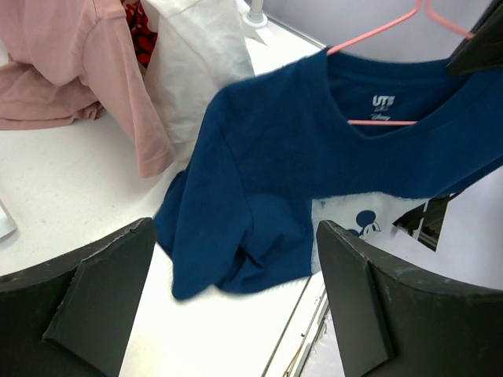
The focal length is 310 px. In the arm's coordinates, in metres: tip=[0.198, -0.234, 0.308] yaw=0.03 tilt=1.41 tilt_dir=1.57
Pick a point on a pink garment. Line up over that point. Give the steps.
Pink garment: at (74, 63)
Going straight down, the gripper lands at: (201, 313)
Offset right in the image ≈ -0.176 m
Offset up in the image ≈ 0.248 m
Image right, in the arm's axes = (cos(yaw), sin(yaw)) = (cos(0.03), sin(0.03)) = (1.000, 0.030)
Image up, in the arm's axes = (-sin(yaw), cos(yaw)) = (-0.030, 1.000)
Move = offset right · image right + offset up · image up = -0.176 · (1.000, 0.030) + 0.248 · (-0.030, 1.000) = (-0.183, 0.243) m
Goal = tip + move = (0.198, -0.234) + (-0.183, 0.243) = (0.015, 0.009) m
Distance to move = √((-0.183)² + 0.243²) = 0.304 m
Already lined up (within 0.02 m)? 0.304 ≥ 0.02, so no
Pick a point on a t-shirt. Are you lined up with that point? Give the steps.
T-shirt: at (280, 164)
Going straight down, the gripper lands at: (201, 313)
Offset right in the image ≈ 0.077 m
Offset up in the image ≈ 0.153 m
Image right, in the arm's axes = (cos(yaw), sin(yaw)) = (cos(0.03), sin(0.03)) = (1.000, 0.030)
Image up, in the arm's axes = (-sin(yaw), cos(yaw)) = (-0.030, 1.000)
Move = offset right · image right + offset up · image up = 0.077 · (1.000, 0.030) + 0.153 · (-0.030, 1.000) = (0.072, 0.155) m
Goal = tip + move = (0.198, -0.234) + (0.072, 0.155) = (0.270, -0.079) m
Distance to move = √(0.072² + 0.155²) = 0.171 m
Lined up (within 0.02 m)? 0.171 ≥ 0.02, so no
